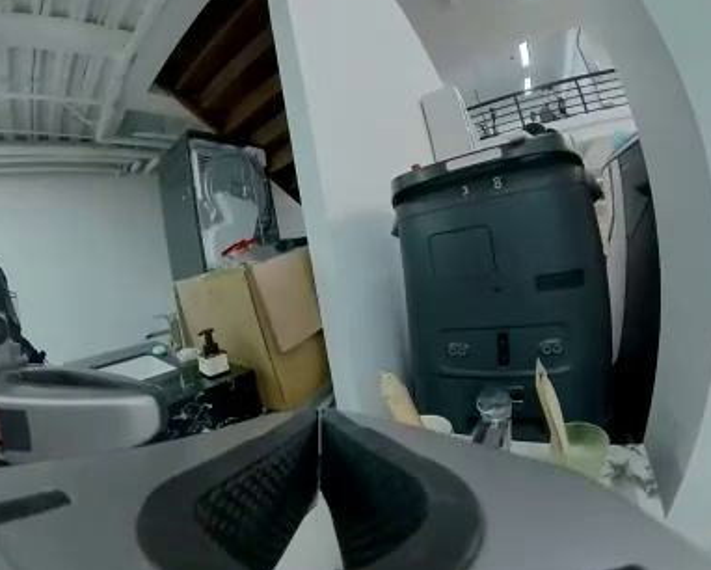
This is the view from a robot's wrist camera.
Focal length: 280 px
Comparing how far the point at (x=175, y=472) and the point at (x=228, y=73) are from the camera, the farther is the point at (x=228, y=73).
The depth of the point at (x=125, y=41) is 1.04 meters.
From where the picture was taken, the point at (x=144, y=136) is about 1.95 meters away.
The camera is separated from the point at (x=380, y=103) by 1.17 meters.
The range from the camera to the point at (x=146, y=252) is 2.61 meters.
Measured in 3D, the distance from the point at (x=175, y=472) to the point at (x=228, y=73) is 2.28 meters.
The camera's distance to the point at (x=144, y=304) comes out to 2.57 meters.
